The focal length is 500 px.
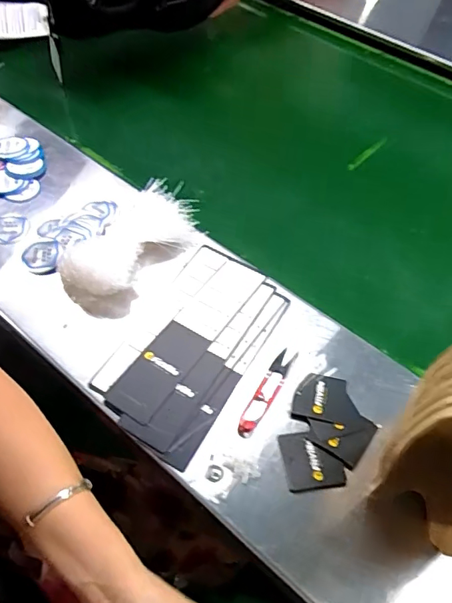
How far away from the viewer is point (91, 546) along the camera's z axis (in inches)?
15.11

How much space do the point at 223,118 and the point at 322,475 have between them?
64.1 cm

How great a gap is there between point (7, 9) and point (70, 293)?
46.4 centimetres

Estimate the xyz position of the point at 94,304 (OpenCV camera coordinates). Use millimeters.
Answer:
(-144, 3, 545)

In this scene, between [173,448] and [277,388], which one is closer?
[173,448]

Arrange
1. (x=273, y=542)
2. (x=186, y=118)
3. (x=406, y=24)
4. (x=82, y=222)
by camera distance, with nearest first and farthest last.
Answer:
(x=273, y=542) → (x=82, y=222) → (x=186, y=118) → (x=406, y=24)

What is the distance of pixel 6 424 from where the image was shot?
1.319 ft

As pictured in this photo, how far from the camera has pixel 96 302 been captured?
0.544m

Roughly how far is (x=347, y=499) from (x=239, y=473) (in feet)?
0.315

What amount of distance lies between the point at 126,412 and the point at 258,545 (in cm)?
16.2

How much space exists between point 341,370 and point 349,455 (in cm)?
8.8

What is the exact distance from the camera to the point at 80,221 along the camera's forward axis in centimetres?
60.4

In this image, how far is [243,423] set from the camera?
45.4 cm

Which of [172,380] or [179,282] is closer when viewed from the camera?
[172,380]

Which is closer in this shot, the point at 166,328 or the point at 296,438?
the point at 296,438

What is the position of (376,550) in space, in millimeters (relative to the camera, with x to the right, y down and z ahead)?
(124, 205, 410)

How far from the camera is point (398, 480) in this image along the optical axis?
1.437 feet

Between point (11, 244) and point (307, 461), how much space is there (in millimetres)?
407

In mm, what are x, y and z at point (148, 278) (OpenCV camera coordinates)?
(-89, -26, 568)

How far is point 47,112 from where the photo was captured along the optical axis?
832mm

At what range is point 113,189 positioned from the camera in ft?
2.125

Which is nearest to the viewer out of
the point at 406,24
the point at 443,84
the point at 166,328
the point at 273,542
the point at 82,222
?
the point at 273,542

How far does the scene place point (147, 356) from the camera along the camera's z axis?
0.495m
